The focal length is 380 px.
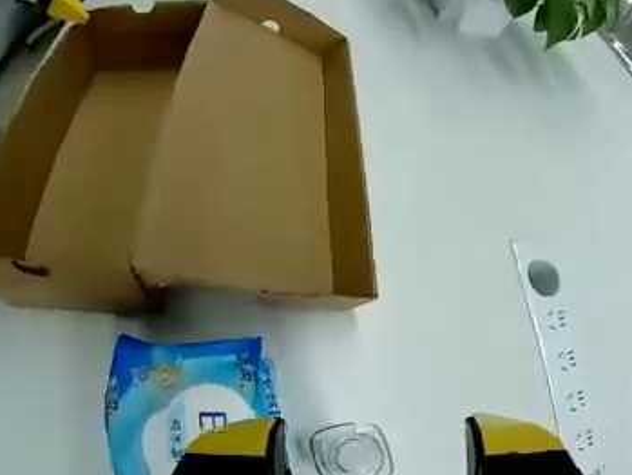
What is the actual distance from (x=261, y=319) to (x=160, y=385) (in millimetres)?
95

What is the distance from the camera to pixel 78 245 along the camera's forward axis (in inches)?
11.34

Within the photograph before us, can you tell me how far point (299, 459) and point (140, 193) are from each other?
0.838 ft

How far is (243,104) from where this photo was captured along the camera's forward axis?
306 mm

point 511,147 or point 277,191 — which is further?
point 511,147

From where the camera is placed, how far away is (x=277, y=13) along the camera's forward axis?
0.359 meters

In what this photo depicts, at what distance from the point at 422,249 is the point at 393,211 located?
0.044m

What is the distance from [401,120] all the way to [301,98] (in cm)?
11.7

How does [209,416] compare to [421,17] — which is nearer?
[209,416]

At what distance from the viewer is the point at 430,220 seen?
13.59 inches

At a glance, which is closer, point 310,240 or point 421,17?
point 310,240

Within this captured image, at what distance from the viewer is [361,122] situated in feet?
1.289

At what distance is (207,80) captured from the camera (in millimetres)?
289

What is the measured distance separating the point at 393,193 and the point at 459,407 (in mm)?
201

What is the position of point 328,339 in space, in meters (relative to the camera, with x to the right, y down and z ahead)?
(0.009, 0.077, 0.282)

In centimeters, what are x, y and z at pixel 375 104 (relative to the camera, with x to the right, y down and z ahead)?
(6.4, -15.1, 41.1)

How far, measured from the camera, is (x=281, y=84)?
0.350m

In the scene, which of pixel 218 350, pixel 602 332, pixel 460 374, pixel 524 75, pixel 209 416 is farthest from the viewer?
pixel 524 75

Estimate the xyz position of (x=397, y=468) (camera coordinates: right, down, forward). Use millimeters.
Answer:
(54, 170, 239)

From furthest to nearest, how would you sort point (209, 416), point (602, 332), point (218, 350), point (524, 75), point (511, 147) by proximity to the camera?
point (524, 75), point (511, 147), point (602, 332), point (218, 350), point (209, 416)

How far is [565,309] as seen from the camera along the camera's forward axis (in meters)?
0.317

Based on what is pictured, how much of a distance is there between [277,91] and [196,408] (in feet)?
0.904

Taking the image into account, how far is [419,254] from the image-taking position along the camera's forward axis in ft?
1.070
